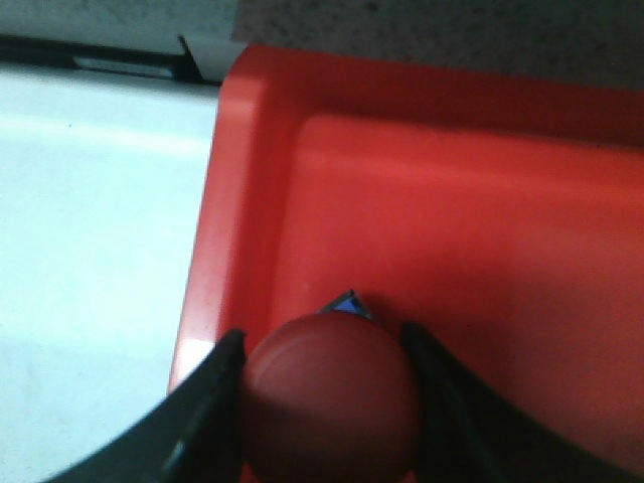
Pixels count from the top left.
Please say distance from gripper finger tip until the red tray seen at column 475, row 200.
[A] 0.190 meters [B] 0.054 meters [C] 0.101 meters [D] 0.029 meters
[C]
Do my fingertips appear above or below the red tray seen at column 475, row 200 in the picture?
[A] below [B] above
[A]
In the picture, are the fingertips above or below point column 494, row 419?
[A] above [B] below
[A]
